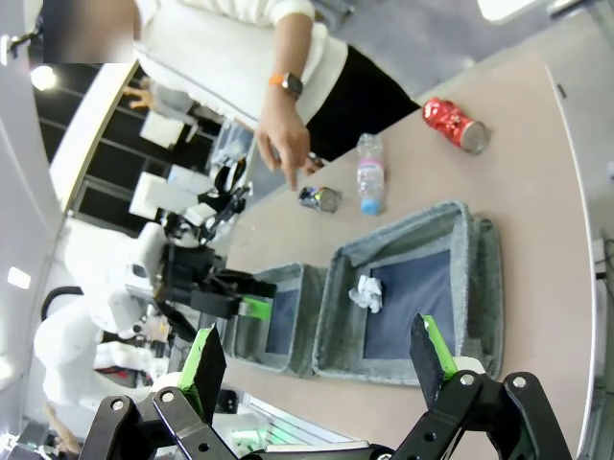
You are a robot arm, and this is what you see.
Say which is more distant from the camera: the red can located at [456, 126] or the dark can located at [318, 198]. Reply in plain English. As for the red can located at [456, 126] and the dark can located at [318, 198], the farther away is the dark can.
Jaw opening for the dark can located at [318, 198]? Answer in mm. Reply in plain English. To fit around the dark can located at [318, 198], the fingers should spread 53 millimetres.
